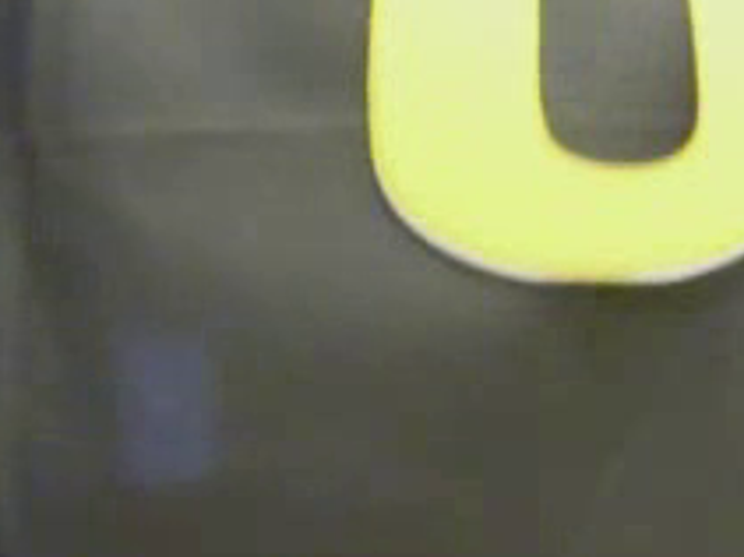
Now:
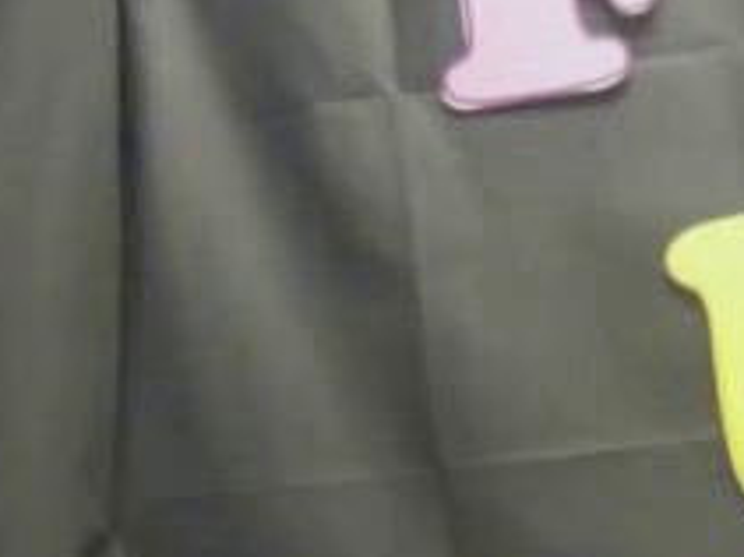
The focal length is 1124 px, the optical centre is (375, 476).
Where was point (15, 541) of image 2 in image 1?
out of view
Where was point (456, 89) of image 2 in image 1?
out of view
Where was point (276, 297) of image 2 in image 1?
out of view
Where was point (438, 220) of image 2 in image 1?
out of view
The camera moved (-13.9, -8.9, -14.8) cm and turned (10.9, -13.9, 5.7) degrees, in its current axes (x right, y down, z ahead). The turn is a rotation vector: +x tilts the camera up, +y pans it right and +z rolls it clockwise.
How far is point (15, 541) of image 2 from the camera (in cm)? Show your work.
Match in image 1: out of view, so can't triangulate
Depth ≈ 94.0 cm
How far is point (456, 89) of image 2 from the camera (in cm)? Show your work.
Match in image 1: out of view, so can't triangulate
Depth ≈ 106.5 cm
